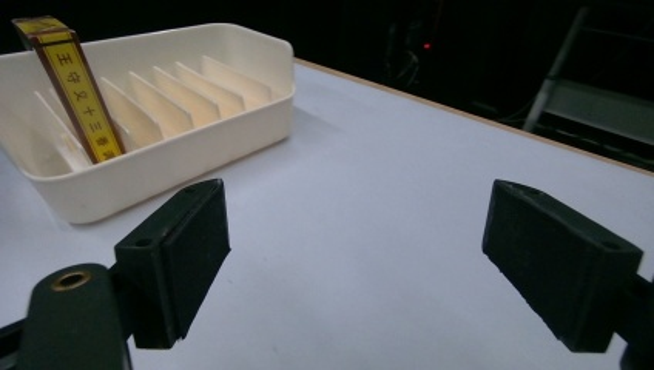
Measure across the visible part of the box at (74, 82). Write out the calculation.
Real size ≈ 2.3 cm
Edge pixels: (58, 92), (91, 73)
Apparent size = √((91 - 58)² + (92 - 73)²) = 38 px
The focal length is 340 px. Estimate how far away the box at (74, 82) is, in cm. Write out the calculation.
Depth = focal length × real size / apparent size = 340 × 2.3 / 38 = 20.6 cm
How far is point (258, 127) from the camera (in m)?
0.310
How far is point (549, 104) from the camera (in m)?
1.467
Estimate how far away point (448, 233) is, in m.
0.257
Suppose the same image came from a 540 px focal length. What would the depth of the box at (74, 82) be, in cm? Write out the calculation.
Depth = focal length × real size / apparent size = 540 × 2.3 / 38 = 32.7 cm
